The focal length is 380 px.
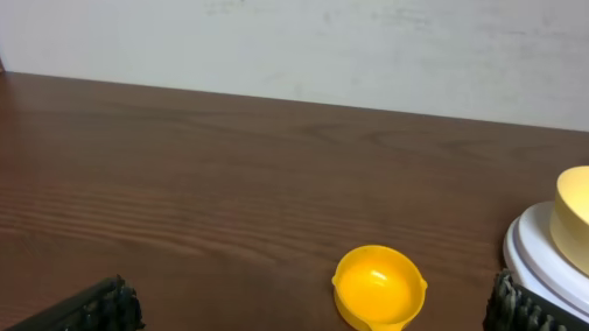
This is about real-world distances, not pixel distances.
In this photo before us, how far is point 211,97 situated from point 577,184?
1.614 ft

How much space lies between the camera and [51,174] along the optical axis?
0.412 meters

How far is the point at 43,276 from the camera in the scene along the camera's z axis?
29.8 cm

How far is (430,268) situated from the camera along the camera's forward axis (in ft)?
1.047

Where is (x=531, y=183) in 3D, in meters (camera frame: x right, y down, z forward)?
(0.286, 0.022, 0.439)

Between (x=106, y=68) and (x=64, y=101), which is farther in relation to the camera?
(x=106, y=68)

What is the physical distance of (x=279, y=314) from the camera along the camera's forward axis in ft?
0.907

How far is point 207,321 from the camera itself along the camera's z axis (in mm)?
270

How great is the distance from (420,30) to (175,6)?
357 millimetres

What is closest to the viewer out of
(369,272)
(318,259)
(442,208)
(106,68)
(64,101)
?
(369,272)

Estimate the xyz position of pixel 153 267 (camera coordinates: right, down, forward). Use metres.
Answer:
(-0.113, 0.082, 0.310)

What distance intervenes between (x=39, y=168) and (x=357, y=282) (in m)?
0.359

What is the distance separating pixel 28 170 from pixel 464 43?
572 millimetres

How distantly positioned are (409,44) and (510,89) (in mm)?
172

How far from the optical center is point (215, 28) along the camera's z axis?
0.572 metres

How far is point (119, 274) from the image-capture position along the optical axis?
0.991 ft

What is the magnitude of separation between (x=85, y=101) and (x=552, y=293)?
2.002ft

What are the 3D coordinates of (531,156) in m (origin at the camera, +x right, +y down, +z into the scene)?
(0.322, -0.012, 0.495)

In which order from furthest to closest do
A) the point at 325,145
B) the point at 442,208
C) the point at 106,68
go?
the point at 106,68 → the point at 325,145 → the point at 442,208

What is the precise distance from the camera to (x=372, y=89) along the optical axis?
58.7cm

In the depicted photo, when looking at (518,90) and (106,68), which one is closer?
(518,90)

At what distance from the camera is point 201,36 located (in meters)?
0.581

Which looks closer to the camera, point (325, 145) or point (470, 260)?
point (470, 260)
